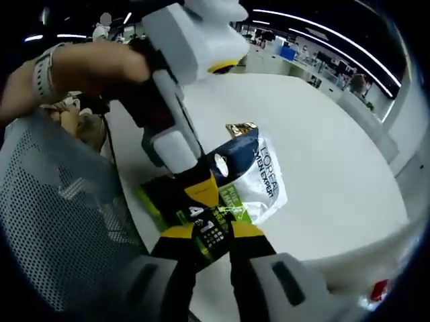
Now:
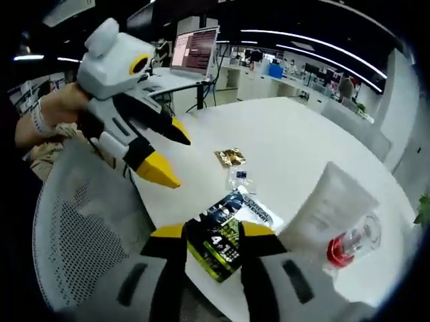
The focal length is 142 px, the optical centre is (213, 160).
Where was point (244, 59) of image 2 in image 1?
[254, 38]
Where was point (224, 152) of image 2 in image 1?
[237, 126]
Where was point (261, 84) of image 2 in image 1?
[272, 63]
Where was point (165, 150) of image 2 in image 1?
hidden
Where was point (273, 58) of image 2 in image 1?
[285, 40]
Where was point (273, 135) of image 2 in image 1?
[293, 114]
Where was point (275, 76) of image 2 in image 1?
[287, 57]
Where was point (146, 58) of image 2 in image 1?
moved
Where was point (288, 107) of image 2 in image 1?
[304, 88]
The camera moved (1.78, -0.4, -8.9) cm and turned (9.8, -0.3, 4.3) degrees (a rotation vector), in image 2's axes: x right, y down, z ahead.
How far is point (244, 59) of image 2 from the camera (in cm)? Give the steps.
Same point in image 1: (254, 38)
Lens distortion: too large to triangulate
Depth by eye ~ 346.9 cm
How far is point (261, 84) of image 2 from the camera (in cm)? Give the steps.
Same point in image 1: (272, 63)
Lens distortion: too large to triangulate
Depth by eye ~ 228.3 cm
